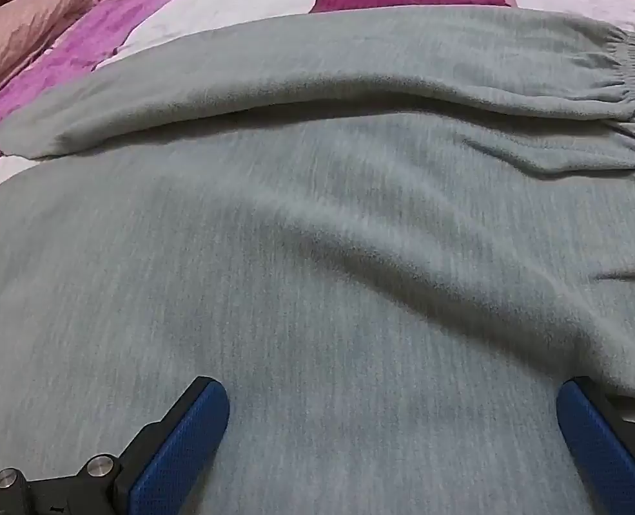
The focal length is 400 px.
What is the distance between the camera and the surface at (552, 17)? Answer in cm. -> 19.9
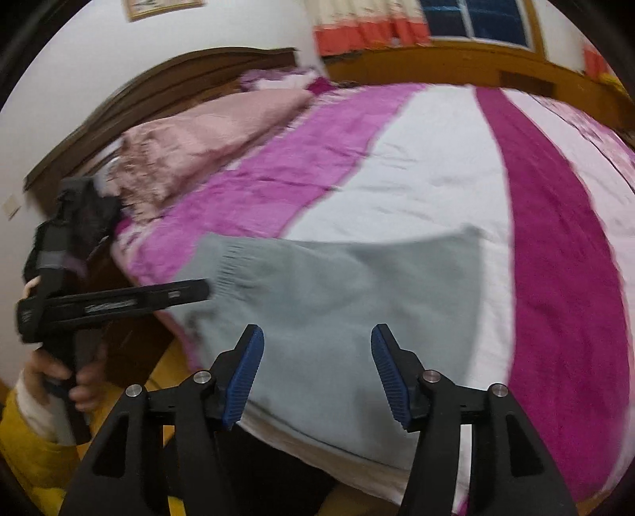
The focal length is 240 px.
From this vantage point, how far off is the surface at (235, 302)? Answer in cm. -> 25.6
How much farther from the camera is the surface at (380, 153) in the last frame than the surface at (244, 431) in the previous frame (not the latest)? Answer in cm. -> 35.7
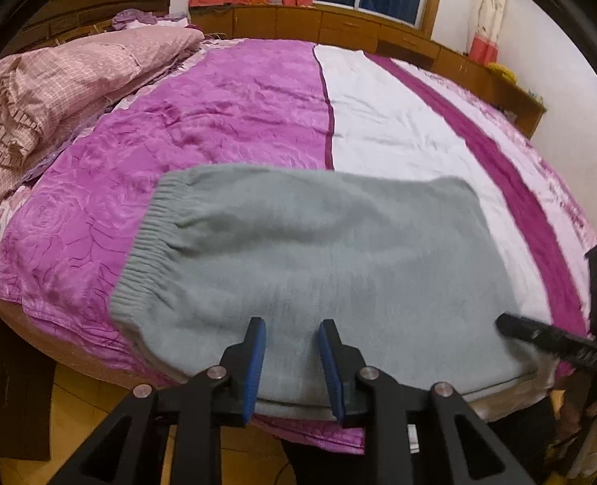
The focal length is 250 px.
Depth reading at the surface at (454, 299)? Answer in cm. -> 15.5
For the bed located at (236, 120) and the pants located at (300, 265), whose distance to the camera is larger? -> bed
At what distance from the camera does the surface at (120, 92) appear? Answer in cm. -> 37.1
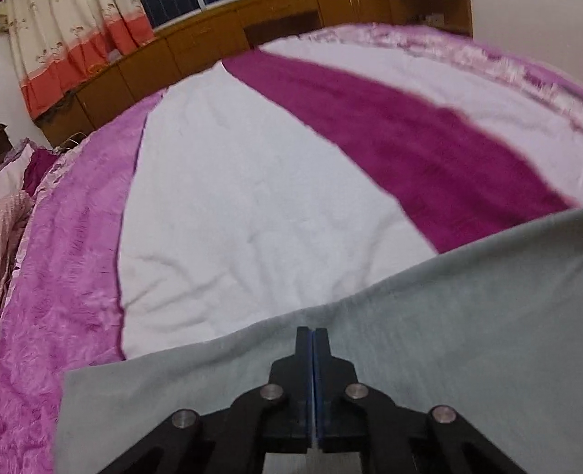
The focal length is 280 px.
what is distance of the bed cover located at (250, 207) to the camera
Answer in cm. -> 26.8
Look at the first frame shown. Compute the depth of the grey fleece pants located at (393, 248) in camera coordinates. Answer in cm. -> 11.3
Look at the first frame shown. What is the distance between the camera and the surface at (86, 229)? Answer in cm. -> 15.7
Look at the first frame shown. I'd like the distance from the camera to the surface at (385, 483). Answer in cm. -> 8.0
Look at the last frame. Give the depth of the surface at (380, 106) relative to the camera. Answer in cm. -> 34.7
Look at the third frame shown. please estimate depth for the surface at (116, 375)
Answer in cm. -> 14.0
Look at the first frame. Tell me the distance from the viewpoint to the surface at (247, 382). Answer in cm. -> 10.2
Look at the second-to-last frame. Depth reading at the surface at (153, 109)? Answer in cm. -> 31.9
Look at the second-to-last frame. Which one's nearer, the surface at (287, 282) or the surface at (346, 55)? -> surface at (287, 282)
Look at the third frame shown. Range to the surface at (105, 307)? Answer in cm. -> 12.9
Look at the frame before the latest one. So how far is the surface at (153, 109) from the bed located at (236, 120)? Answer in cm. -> 16.9
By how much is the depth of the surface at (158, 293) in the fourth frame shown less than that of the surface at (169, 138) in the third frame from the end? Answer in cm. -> 32.3
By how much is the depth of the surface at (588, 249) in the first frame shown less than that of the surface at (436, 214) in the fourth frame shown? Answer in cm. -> 9.5
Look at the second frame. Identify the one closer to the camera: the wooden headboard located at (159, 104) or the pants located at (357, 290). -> pants
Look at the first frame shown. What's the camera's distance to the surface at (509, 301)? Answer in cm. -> 9.6
